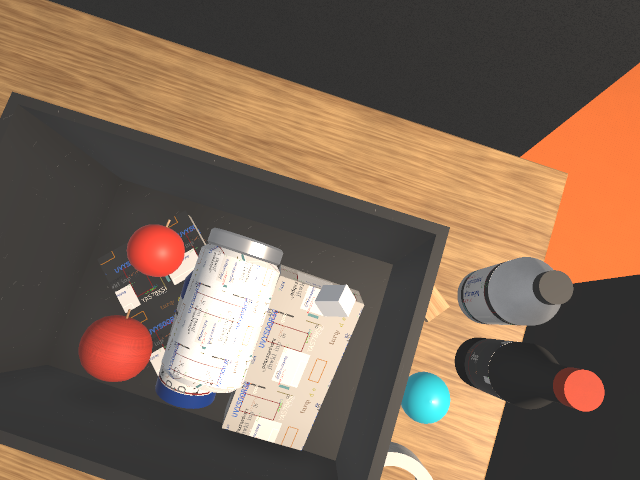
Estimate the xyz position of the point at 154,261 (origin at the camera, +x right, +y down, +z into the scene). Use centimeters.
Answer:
(-17.6, 2.3, 51.1)

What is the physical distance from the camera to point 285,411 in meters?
0.515

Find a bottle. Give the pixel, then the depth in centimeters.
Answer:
[526,375], 41.4 centimeters

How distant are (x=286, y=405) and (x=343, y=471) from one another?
0.287 feet

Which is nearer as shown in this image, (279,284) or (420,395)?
(279,284)

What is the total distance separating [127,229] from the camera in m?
0.603

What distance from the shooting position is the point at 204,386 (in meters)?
0.395

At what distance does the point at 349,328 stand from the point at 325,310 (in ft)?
0.153

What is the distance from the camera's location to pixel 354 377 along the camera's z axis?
576 mm

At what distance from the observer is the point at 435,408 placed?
521mm

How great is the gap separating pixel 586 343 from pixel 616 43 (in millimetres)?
724

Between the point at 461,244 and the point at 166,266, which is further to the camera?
the point at 461,244

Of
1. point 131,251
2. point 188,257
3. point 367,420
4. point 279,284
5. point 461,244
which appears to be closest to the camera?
point 367,420

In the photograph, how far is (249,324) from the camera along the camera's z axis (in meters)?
0.410

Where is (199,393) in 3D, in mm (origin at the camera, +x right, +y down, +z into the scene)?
(-123, 157, 490)

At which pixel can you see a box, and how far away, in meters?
(290, 363), 0.501 meters

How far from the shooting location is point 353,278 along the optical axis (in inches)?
23.45

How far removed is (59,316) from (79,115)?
11.02 inches

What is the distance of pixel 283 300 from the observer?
483 millimetres
